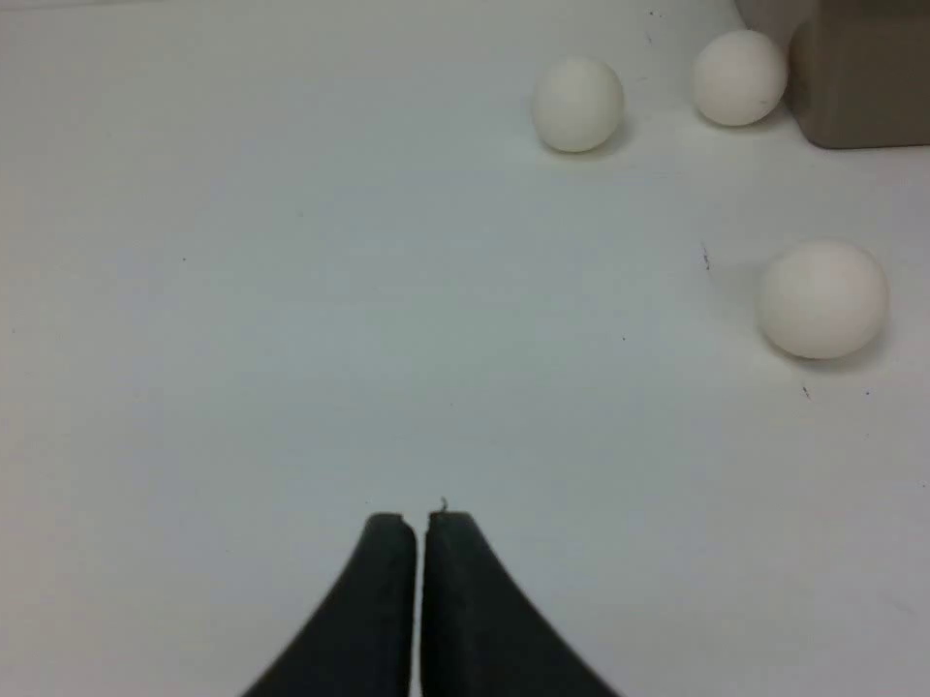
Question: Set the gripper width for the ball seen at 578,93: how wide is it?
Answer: 1.5 inches.

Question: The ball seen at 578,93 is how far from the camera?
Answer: 14.5 inches.

